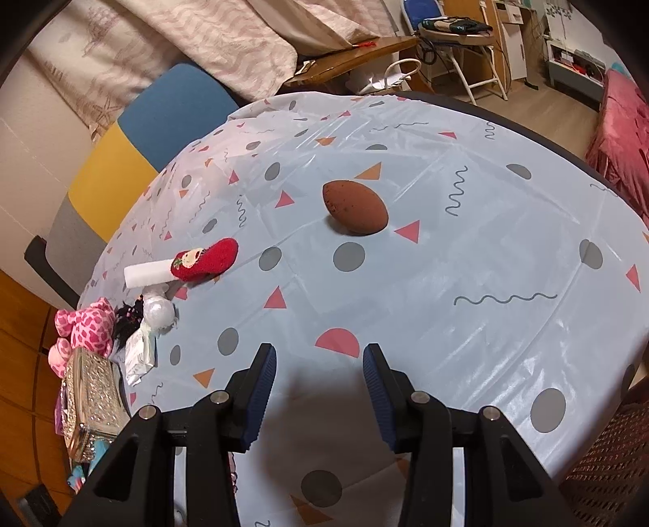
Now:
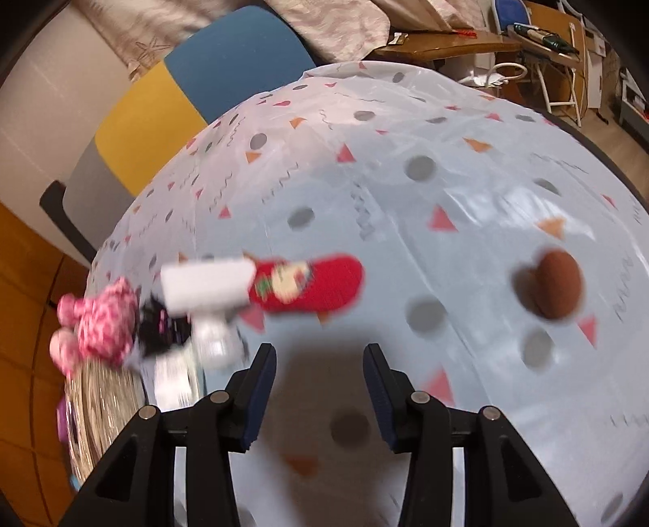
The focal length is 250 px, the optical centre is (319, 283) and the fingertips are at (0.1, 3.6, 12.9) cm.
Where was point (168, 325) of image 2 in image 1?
[132, 312]
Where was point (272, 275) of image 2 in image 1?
[183, 256]
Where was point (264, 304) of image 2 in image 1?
[178, 272]
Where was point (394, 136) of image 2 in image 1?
[263, 155]
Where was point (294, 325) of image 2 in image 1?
[201, 288]
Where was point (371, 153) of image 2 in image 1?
[247, 172]
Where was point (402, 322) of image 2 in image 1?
[257, 268]
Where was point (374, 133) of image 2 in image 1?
[250, 157]
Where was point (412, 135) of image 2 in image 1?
[276, 150]
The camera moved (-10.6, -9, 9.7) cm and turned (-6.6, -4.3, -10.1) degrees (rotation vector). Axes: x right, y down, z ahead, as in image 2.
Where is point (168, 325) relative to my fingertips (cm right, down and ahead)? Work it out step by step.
Same point in image 1: (132, 312)
Lens distortion: too large to triangulate
Estimated depth ≈ 24.4 cm
Right of the camera ≈ -17.2 cm
Down from the camera ≈ 4.8 cm
Offset = (right, down, depth) − fingertips = (-17.2, 4.8, 24.4) − (0.1, 3.6, 12.9) = (-17.3, 1.2, 11.5) cm
Would closing now pinch that exact spot? no
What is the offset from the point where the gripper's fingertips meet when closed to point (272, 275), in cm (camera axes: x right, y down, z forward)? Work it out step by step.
Same point in image 1: (183, 256)
Lens distortion: too large to triangulate
Estimated depth ≈ 19.6 cm
Right of the camera = (x − centre x) × depth ÷ focal length = (272 − 319) × 19.6 ÷ 250 = -3.7 cm
Down from the camera = (y − centre y) × depth ÷ focal length = (275 − 283) × 19.6 ÷ 250 = -0.6 cm
Offset = (right, down, depth) − fingertips = (-3.7, -0.6, 19.6) − (0.1, 3.6, 12.9) = (-3.8, -4.2, 6.7) cm
Would closing now pinch that exact spot? no
